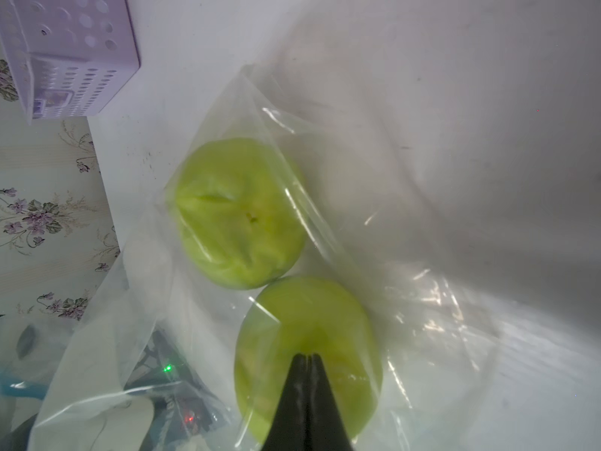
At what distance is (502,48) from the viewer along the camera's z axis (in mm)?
76

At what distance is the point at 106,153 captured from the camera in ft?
1.443

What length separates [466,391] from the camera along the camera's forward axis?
11.0cm

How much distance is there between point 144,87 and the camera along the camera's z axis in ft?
0.868

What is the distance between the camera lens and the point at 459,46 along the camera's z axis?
83 mm

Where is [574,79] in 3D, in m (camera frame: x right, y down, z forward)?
(0.075, -0.037, 0.068)

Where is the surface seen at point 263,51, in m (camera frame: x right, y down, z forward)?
(-0.020, -0.089, 0.139)

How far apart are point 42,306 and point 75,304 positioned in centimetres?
5.2

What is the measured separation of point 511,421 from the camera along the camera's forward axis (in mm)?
100

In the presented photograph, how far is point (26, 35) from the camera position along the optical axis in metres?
0.195

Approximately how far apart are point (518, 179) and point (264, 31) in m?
0.133

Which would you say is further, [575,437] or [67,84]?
[67,84]

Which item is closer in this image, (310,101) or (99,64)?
(310,101)

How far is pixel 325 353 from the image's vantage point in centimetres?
9.5

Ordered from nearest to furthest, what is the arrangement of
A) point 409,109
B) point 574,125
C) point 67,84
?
point 574,125
point 409,109
point 67,84

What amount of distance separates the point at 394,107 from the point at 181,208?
0.093 metres

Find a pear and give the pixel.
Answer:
(330,312)

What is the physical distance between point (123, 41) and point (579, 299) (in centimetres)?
35.7
